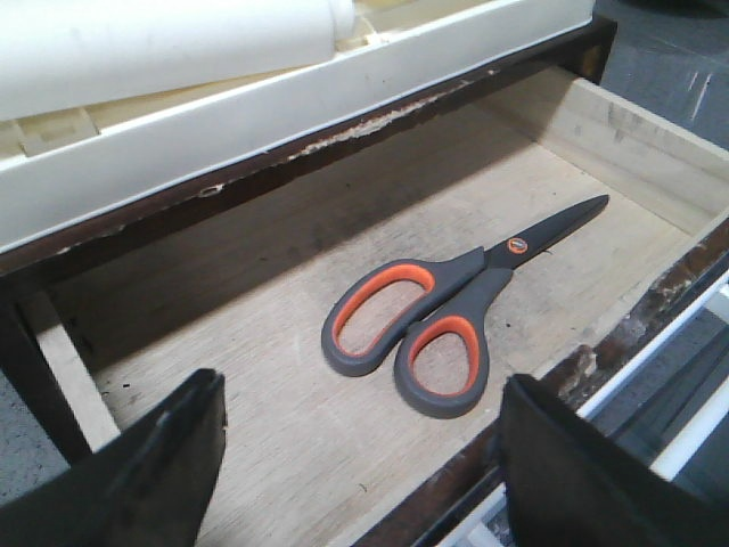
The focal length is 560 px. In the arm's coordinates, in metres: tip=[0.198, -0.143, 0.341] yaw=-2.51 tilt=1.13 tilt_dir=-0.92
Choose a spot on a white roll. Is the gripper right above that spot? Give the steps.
White roll: at (72, 51)
Going straight down, the gripper lands at: (361, 498)
Error right in the image ≈ -0.081 m
Error up in the image ≈ 0.092 m
Image right, in the arm's axes = (cos(yaw), sin(yaw)) = (cos(-2.51), sin(-2.51)) = (-0.807, -0.590)
Image up, in the arm's axes = (-sin(yaw), cos(yaw)) = (0.590, -0.807)
Move = error right × image right + error up × image up = -0.081 × (-0.807, -0.590) + 0.092 × (0.590, -0.807) = (0.120, -0.026) m
Target = tip + move = (0.198, -0.143) + (0.120, -0.026) = (0.318, -0.169) m
Distance to move = √(0.120² + (-0.026)²) = 0.123 m
Lined up (within 0.02 m)? 0.123 ≥ 0.02, so no
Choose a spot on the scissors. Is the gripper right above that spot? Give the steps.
Scissors: at (461, 285)
Going straight down, the gripper lands at: (361, 498)
Error right in the image ≈ 0.049 m
Error up in the image ≈ 0.126 m
Image right, in the arm's axes = (cos(yaw), sin(yaw)) = (cos(-2.51), sin(-2.51)) = (-0.807, -0.590)
Image up, in the arm's axes = (-sin(yaw), cos(yaw)) = (0.590, -0.807)
Move = error right × image right + error up × image up = 0.049 × (-0.807, -0.590) + 0.126 × (0.590, -0.807) = (0.035, -0.131) m
Target = tip + move = (0.198, -0.143) + (0.035, -0.131) = (0.233, -0.274) m
Distance to move = √(0.035² + (-0.131)²) = 0.136 m
Lined up (within 0.02 m)? 0.136 ≥ 0.02, so no
